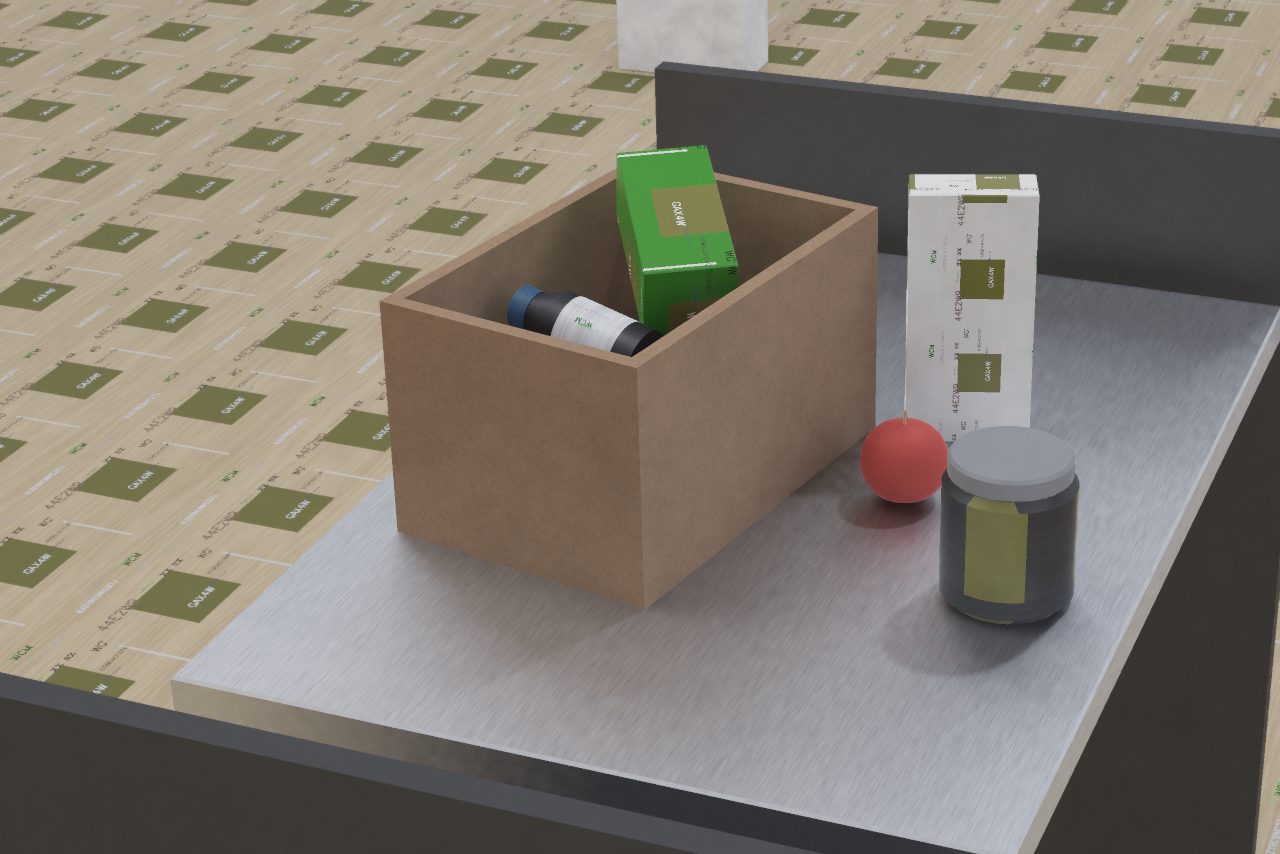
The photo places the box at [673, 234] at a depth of 5.8 feet.
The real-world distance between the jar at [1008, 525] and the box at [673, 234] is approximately 1.0 feet.
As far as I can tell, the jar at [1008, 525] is 5.3 feet from the camera.
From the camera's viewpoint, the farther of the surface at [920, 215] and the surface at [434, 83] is the surface at [434, 83].
